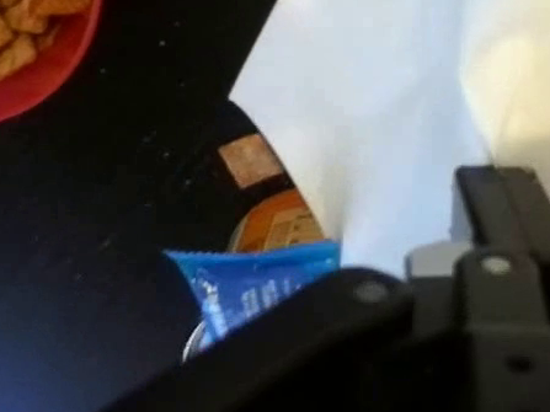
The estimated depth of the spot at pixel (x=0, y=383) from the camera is four hundred twenty-seven millimetres.
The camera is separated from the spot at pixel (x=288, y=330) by one hundred thirteen millimetres.
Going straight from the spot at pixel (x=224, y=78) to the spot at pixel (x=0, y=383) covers one hundred ninety-seven millimetres.
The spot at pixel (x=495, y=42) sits one hundred sixty-two millimetres from the camera.
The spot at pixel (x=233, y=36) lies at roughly three hundred six millimetres from the camera.
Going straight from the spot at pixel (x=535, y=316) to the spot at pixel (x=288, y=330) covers thirty-one millimetres.
